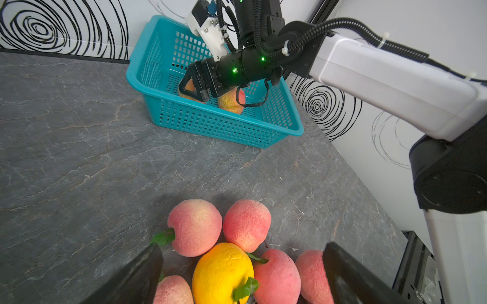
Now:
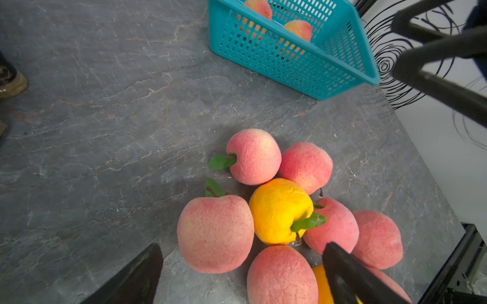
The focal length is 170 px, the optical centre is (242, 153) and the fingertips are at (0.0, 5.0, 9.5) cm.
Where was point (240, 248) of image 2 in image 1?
out of view
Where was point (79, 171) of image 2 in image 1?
out of view
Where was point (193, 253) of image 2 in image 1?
out of view
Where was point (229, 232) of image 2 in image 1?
out of view
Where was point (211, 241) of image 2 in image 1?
out of view
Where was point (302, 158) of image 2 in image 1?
[239, 219]
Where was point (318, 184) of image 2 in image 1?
[258, 241]
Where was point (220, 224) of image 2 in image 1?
out of view
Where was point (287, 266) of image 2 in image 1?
out of view
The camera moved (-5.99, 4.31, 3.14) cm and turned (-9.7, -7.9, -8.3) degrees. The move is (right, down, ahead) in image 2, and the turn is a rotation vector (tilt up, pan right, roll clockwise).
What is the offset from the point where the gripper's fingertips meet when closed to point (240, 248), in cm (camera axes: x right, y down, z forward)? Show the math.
Same point in image 1: out of view, so can't triangulate
Depth by eye ≈ 16.0 cm
Right of the camera ≈ -0.2 cm
Down from the camera ≈ 8.4 cm
From the fingertips = (right, down, depth) - fingertips = (-0.2, 8.4, 16.0) - (0.0, 5.0, 9.5) = (-0.2, 3.4, 6.5) cm
Between the fingers? no
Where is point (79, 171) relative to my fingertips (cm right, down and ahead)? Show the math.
Same point in image 1: out of view, so can't triangulate
Depth by eye ≈ 18.7 cm
Right of the camera ≈ -17.9 cm
Down from the camera ≈ 1.8 cm
From the fingertips = (right, down, depth) - fingertips = (-17.9, 1.8, 18.7) - (0.0, 5.0, 9.5) = (-17.9, -3.2, 9.2) cm
Between the fingers? no
